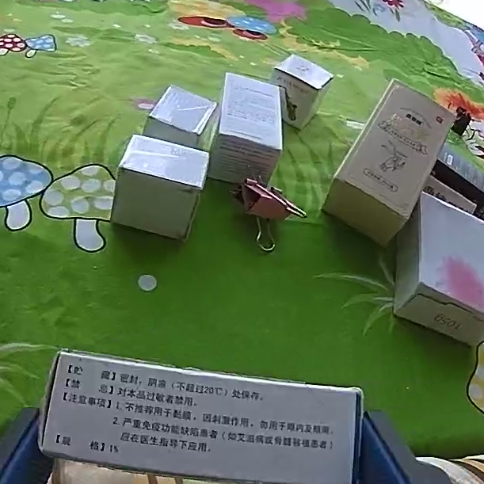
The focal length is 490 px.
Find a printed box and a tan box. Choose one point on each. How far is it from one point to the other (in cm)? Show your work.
Printed box: pixel (250, 131), depth: about 29.6 cm
Tan box: pixel (383, 173), depth: about 27.6 cm
Gap across the image: about 8.4 cm
Depth gap = 29.6 - 27.6 = 2.0 cm
Total distance = sqrt(gap across the image^2 + depth gap^2) = sqrt(8.4^2 + 2.0^2) = 8.6 cm
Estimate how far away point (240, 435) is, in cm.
10.4
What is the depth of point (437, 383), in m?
0.264
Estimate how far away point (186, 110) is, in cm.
28.7
